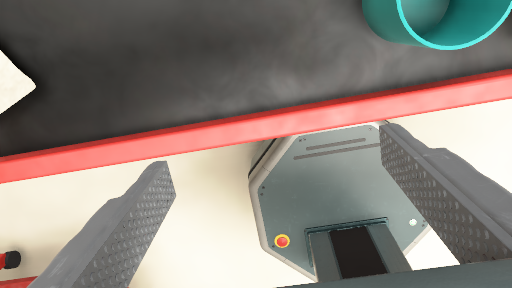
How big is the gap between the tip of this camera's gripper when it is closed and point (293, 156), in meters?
0.840

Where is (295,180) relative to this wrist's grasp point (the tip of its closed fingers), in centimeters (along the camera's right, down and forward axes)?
(10.7, 9.8, 85.7)

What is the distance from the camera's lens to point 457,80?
0.356m

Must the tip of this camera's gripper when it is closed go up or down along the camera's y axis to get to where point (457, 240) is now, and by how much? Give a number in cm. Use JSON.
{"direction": "down", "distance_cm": 2.1}

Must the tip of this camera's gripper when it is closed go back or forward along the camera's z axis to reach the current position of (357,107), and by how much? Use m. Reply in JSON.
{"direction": "forward", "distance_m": 0.146}

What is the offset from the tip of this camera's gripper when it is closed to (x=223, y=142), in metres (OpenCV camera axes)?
(-0.043, -0.012, 0.162)

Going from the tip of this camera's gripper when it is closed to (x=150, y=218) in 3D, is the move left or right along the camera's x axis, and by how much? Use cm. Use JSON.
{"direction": "left", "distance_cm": 6.1}

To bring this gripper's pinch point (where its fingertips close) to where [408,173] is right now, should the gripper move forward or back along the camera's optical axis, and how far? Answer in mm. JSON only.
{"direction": "back", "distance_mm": 49}

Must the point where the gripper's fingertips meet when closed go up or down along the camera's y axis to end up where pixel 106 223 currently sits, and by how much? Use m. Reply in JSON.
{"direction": "down", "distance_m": 0.021}

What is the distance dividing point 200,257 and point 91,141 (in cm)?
116.7

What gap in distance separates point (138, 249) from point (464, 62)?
0.361 meters

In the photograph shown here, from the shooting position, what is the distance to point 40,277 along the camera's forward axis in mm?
116

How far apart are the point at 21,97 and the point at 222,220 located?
1.098 metres

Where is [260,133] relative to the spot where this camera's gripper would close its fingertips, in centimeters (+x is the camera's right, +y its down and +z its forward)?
(-0.5, -2.1, 15.7)

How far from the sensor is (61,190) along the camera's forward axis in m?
1.393

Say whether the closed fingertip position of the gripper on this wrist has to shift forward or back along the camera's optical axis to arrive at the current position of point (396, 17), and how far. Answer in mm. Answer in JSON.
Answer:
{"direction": "forward", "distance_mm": 61}

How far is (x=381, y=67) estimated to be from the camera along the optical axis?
0.370 metres

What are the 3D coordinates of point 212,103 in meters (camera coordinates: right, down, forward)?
(-0.047, -0.044, 0.388)

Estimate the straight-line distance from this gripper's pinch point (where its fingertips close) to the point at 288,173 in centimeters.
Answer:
85.9

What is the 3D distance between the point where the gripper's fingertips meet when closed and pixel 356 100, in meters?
0.181
